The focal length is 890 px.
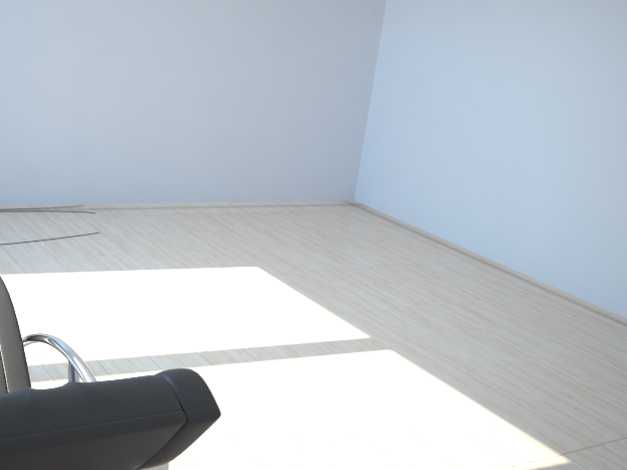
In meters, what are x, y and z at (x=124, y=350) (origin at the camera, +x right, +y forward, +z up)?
(-0.91, 4.26, -0.55)

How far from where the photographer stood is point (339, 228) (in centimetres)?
714

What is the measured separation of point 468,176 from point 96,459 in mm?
5460

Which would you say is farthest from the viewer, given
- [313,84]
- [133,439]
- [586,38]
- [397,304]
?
[313,84]

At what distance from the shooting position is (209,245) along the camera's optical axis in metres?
6.18

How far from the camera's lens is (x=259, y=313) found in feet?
16.5

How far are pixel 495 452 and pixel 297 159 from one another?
416cm

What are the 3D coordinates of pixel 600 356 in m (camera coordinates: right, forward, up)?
(1.64, 5.16, -0.70)

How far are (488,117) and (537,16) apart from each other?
815 mm

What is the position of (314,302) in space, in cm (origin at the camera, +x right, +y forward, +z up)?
(1, 534, -40)

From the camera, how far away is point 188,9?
6.60 m

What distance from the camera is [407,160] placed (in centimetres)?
747

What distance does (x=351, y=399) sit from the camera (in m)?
4.12

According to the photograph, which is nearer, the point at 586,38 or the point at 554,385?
the point at 554,385

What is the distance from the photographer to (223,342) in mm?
4534

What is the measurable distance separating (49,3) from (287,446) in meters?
3.81

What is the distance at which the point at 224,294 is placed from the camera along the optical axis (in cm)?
524

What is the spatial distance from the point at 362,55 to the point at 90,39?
2.44 m

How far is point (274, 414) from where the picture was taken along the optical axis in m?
3.85

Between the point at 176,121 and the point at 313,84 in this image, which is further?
the point at 313,84

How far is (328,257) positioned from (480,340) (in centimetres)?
153

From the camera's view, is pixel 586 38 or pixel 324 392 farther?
pixel 586 38

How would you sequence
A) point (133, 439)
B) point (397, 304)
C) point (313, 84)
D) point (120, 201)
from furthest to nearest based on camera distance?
point (313, 84)
point (120, 201)
point (397, 304)
point (133, 439)
